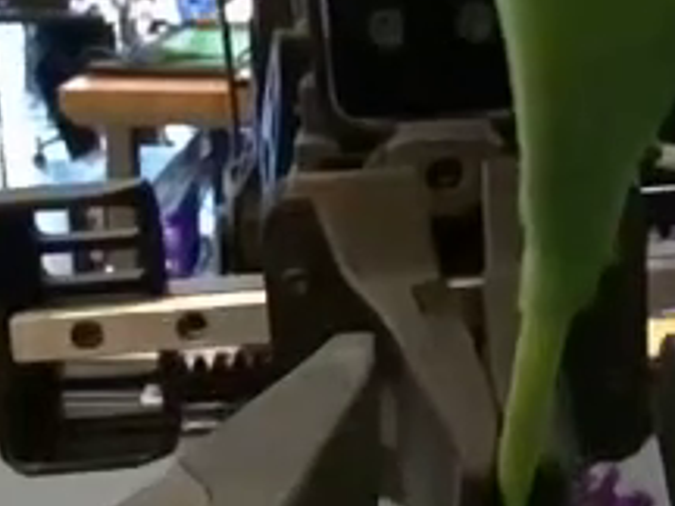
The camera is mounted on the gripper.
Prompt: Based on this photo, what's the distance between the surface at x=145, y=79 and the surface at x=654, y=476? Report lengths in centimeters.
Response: 149.1 centimeters.

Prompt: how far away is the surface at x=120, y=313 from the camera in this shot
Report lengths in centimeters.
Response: 19.5 centimeters.

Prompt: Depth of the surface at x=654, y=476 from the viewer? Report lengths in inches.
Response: 22.0 inches.

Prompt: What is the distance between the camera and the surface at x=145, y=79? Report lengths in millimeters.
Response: 1882 millimeters.

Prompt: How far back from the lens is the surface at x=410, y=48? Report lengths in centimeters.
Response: 20.1 centimeters.

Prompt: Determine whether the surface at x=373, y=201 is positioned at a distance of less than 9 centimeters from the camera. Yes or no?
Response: No.

